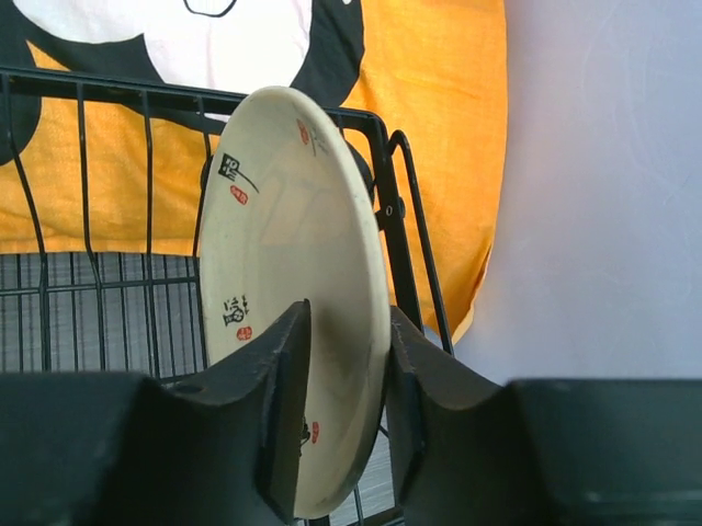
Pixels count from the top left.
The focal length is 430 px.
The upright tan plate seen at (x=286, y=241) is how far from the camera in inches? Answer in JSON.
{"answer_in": 7.0}
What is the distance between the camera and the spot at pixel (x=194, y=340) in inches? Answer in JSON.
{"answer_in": 15.2}
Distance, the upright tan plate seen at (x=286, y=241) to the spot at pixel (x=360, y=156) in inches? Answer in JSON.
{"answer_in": 7.6}
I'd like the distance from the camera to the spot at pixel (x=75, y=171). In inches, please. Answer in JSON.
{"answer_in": 10.9}
